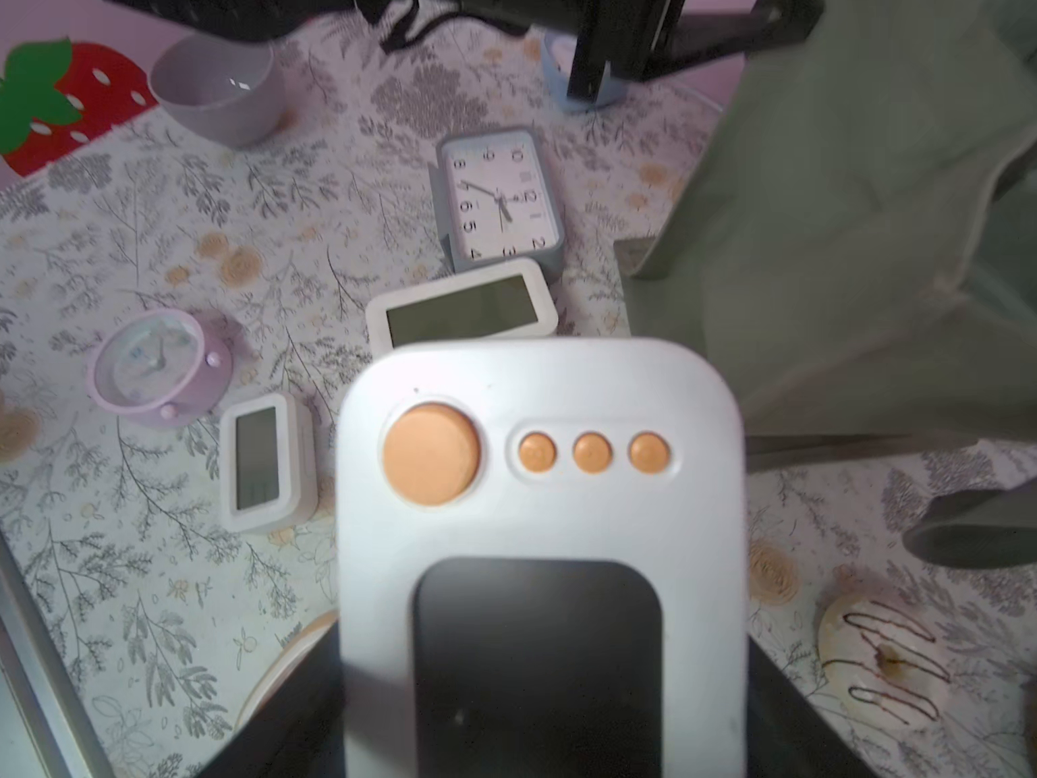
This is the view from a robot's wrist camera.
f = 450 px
Toward the iced donut: must the white alarm clock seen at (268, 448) shift left or right in the frame?
right
Is the white alarm clock down or up from the iced donut as it appears in the image?
up
